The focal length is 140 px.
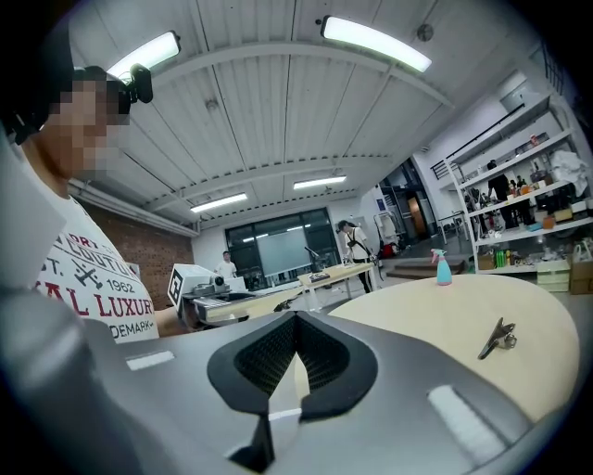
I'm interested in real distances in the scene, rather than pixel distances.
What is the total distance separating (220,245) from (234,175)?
246.0 centimetres

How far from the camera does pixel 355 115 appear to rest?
162.4 centimetres

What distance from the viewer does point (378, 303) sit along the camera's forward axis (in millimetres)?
681

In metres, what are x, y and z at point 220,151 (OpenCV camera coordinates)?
(-1.183, -1.332, 1.789)

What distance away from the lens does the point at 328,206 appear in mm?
4441

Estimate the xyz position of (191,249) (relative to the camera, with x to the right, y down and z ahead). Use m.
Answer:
(-3.348, 0.337, 3.811)

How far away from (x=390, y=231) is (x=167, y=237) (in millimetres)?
6552

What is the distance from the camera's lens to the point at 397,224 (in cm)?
424.3

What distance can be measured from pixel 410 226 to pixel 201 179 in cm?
668.8

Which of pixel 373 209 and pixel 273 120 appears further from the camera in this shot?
pixel 373 209

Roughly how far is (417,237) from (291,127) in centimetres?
588.9

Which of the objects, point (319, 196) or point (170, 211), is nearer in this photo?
point (170, 211)

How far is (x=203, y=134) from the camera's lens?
138.4 centimetres

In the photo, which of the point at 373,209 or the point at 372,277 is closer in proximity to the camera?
the point at 372,277

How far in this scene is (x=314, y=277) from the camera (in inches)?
69.76

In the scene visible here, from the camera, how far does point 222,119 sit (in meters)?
1.293

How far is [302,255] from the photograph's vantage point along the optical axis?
14.446 feet

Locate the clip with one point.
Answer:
(498, 339)
